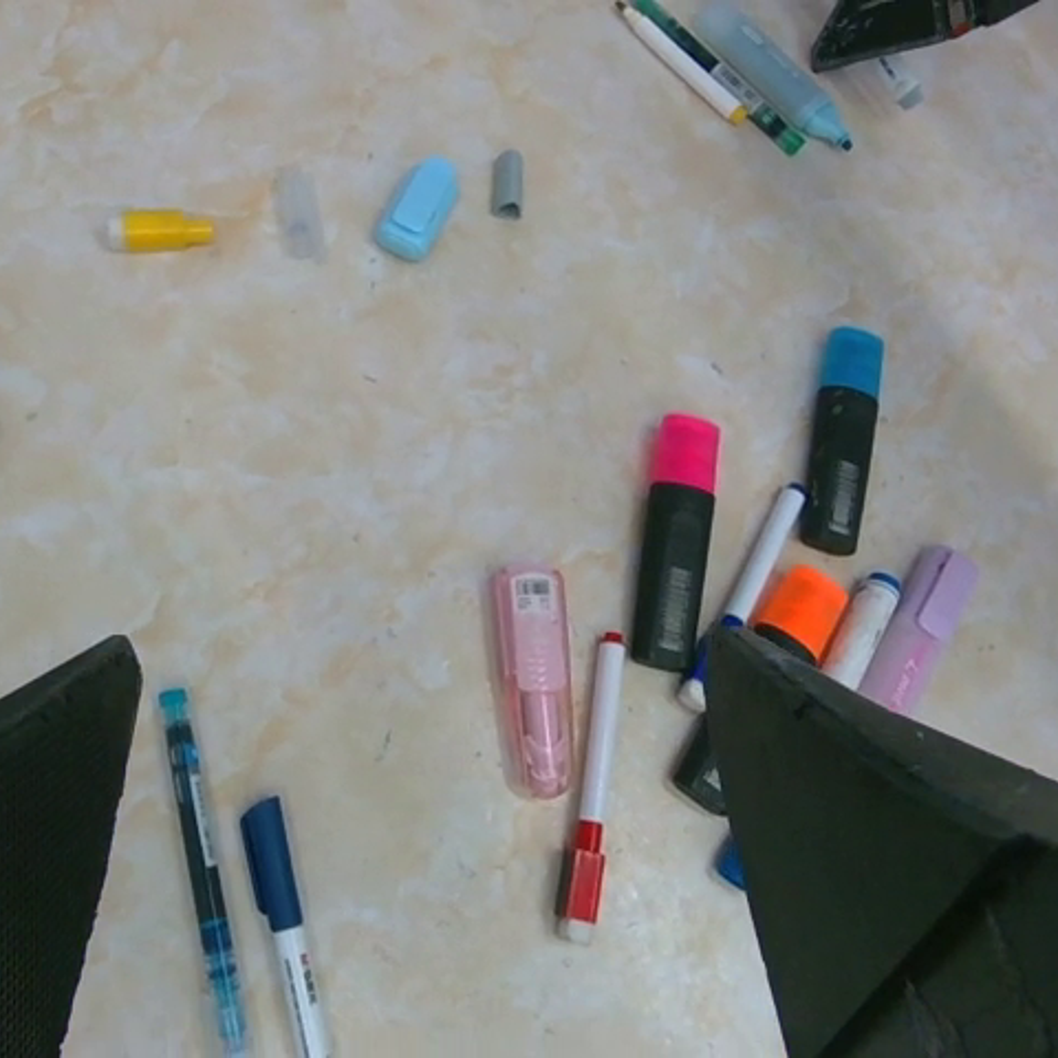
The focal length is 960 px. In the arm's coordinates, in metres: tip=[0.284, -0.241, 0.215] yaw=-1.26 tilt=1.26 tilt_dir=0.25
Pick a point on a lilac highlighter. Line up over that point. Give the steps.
Lilac highlighter: pixel (940, 583)
Going straight down, the gripper lands at: (313, 798)
Gap right in the picture ≈ 0.252 m
Gap up in the picture ≈ 0.089 m
Picture right, in the arm's axes = (cos(yaw), sin(yaw)) = (cos(-1.26), sin(-1.26)) = (0.306, -0.952)
Picture up, in the arm's axes = (-sin(yaw), cos(yaw)) = (0.952, 0.306)
Move = gap right · picture right + gap up · picture up = 0.252 · (0.306, -0.952) + 0.089 · (0.952, 0.306) = (0.162, -0.213) m
Goal = tip + move = (0.284, -0.241) + (0.162, -0.213) = (0.446, -0.454) m
Distance to move = √(0.162² + (-0.213)²) = 0.268 m
Already lined up (within 0.02 m)? 0.268 ≥ 0.02, so no
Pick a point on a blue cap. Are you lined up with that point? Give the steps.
Blue cap: pixel (265, 836)
Going straight down, the gripper lands at: (313, 798)
Gap right in the picture ≈ -0.016 m
Gap up in the picture ≈ -0.014 m
Picture right, in the arm's axes = (cos(yaw), sin(yaw)) = (cos(-1.26), sin(-1.26)) = (0.306, -0.952)
Picture up, in the arm's axes = (-sin(yaw), cos(yaw)) = (0.952, 0.306)
Move = gap right · picture right + gap up · picture up = -0.016 · (0.306, -0.952) + (-0.014) · (0.952, 0.306) = (-0.018, 0.011) m
Goal = tip + move = (0.284, -0.241) + (-0.018, 0.011) = (0.266, -0.230) m
Distance to move = √((-0.018)² + 0.011²) = 0.021 m
Lined up (within 0.02 m)? 0.021 ≥ 0.02, so no
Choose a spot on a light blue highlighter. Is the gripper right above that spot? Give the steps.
Light blue highlighter: pixel (422, 203)
Going straight down, the gripper lands at: (313, 798)
Gap right in the picture ≈ 0.032 m
Gap up in the picture ≈ 0.240 m
Picture right, in the arm's axes = (cos(yaw), sin(yaw)) = (cos(-1.26), sin(-1.26)) = (0.306, -0.952)
Picture up, in the arm's axes = (-sin(yaw), cos(yaw)) = (0.952, 0.306)
Move = gap right · picture right + gap up · picture up = 0.032 · (0.306, -0.952) + 0.240 · (0.952, 0.306) = (0.238, 0.043) m
Goal = tip + move = (0.284, -0.241) + (0.238, 0.043) = (0.522, -0.198) m
Distance to move = √(0.238² + 0.043²) = 0.242 m
Lined up (within 0.02 m)? 0.242 ≥ 0.02, so no
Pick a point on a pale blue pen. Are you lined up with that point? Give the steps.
Pale blue pen: pixel (181, 743)
Going straight down, the gripper lands at: (313, 798)
Gap right in the picture ≈ -0.045 m
Gap up in the picture ≈ 0.016 m
Picture right, in the arm's axes = (cos(yaw), sin(yaw)) = (cos(-1.26), sin(-1.26)) = (0.306, -0.952)
Picture up, in the arm's axes = (-sin(yaw), cos(yaw)) = (0.952, 0.306)
Move = gap right · picture right + gap up · picture up = -0.045 · (0.306, -0.952) + 0.016 · (0.952, 0.306) = (0.001, 0.048) m
Goal = tip + move = (0.284, -0.241) + (0.001, 0.048) = (0.285, -0.193) m
Distance to move = √(0.001² + 0.048²) = 0.048 m
Lined up (within 0.02 m)? 0.048 ≥ 0.02, so no
